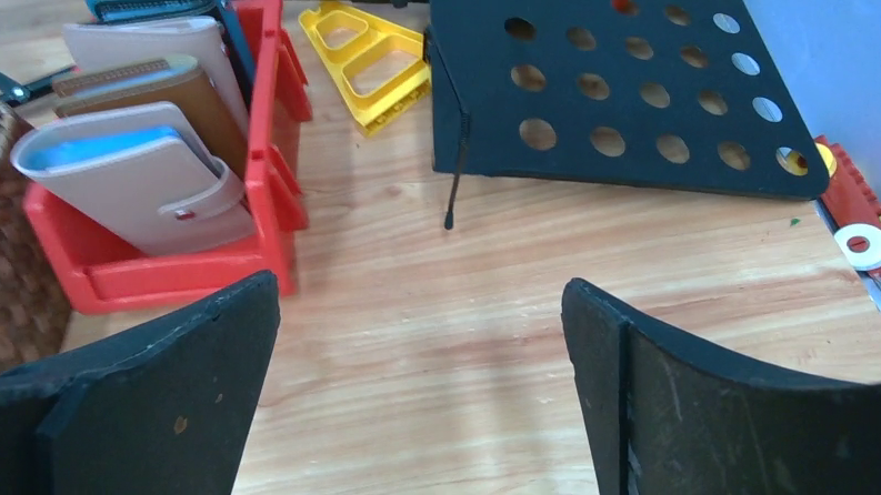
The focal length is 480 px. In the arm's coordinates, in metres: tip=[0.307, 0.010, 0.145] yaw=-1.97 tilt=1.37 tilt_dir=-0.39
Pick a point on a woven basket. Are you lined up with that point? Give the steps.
Woven basket: at (19, 300)
Where the gripper would land, going straight down: (441, 370)
Error right in the image ≈ -0.227 m
Error up in the image ≈ 0.030 m
Image right, in the arm's axes = (cos(yaw), sin(yaw)) = (cos(-1.97), sin(-1.97)) = (-0.389, -0.921)
Image up, in the arm's axes = (-sin(yaw), cos(yaw)) = (0.921, -0.389)
Move = error right * image right + error up * image up = -0.227 * (-0.389, -0.921) + 0.030 * (0.921, -0.389) = (0.116, 0.197) m
Goal = tip + move = (0.307, 0.010) + (0.116, 0.197) = (0.423, 0.207) m
Length of the move = sqrt(0.116^2 + 0.197^2) = 0.229 m
Lined up (within 0.02 m)? 0.229 >= 0.02, so no
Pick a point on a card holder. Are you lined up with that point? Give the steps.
Card holder: at (167, 79)
Where the gripper would land, going straight down: (441, 370)
Error right in the image ≈ -0.130 m
Error up in the image ≈ 0.121 m
Image right, in the arm's axes = (cos(yaw), sin(yaw)) = (cos(-1.97), sin(-1.97)) = (-0.389, -0.921)
Image up, in the arm's axes = (-sin(yaw), cos(yaw)) = (0.921, -0.389)
Move = error right * image right + error up * image up = -0.130 * (-0.389, -0.921) + 0.121 * (0.921, -0.389) = (0.162, 0.073) m
Goal = tip + move = (0.307, 0.010) + (0.162, 0.073) = (0.469, 0.083) m
Length of the move = sqrt(0.162^2 + 0.073^2) = 0.178 m
Lined up (within 0.02 m)? 0.178 >= 0.02, so no
